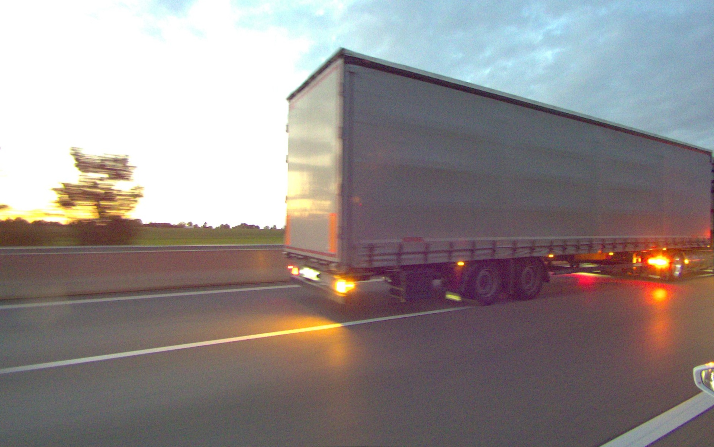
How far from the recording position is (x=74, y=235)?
25.4 m

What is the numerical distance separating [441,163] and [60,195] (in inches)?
1102

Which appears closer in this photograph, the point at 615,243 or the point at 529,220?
the point at 529,220

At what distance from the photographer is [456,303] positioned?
7.07 meters

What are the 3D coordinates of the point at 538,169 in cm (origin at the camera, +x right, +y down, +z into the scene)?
(376, -114, 772)

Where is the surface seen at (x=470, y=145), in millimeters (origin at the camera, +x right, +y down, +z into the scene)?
(2014, -1405, 6651)

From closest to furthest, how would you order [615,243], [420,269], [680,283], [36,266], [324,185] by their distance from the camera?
1. [324,185]
2. [420,269]
3. [36,266]
4. [615,243]
5. [680,283]

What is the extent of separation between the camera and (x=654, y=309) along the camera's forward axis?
22.9ft

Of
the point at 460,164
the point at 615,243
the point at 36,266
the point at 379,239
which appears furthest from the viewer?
the point at 615,243

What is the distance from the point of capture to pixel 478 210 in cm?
676

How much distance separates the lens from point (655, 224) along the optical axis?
33.7 feet

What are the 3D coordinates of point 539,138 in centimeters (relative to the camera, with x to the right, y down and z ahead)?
(379, -178, 770)

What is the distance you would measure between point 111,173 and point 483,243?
2799 cm

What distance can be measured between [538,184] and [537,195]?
24cm

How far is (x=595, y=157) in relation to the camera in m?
8.70

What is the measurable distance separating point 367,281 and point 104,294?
5.58 meters

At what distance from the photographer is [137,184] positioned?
27.1 metres

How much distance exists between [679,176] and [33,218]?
34.3m

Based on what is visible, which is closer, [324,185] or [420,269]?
[324,185]

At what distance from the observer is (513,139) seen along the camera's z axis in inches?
284

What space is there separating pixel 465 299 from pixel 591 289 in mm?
4464

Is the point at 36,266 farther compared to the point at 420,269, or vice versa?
the point at 36,266

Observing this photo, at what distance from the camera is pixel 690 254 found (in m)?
11.8
